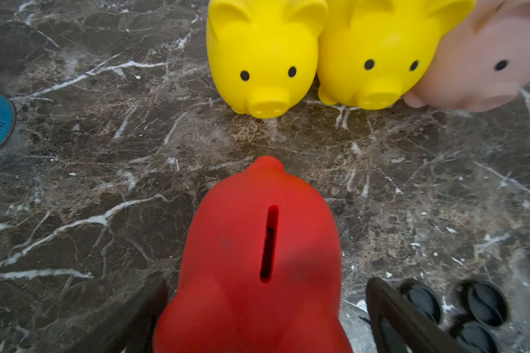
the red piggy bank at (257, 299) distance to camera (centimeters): 8.6
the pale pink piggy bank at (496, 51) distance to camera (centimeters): 15.6
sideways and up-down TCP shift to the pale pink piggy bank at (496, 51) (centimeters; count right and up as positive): 18.1, 9.9
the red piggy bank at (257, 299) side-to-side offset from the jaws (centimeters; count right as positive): -0.4
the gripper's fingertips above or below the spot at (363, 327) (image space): above
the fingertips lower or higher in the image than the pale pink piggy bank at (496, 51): lower
